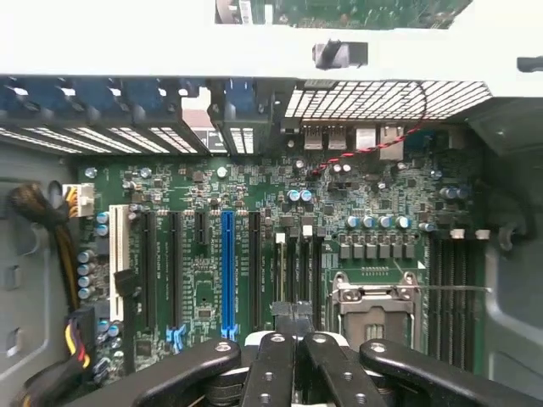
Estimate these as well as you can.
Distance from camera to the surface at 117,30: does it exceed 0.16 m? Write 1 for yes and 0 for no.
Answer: 0
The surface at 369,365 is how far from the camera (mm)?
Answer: 96 mm
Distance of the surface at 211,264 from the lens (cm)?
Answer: 26.1 cm
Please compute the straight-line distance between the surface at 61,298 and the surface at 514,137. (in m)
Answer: 0.323 m
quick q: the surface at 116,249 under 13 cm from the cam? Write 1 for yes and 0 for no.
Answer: 0
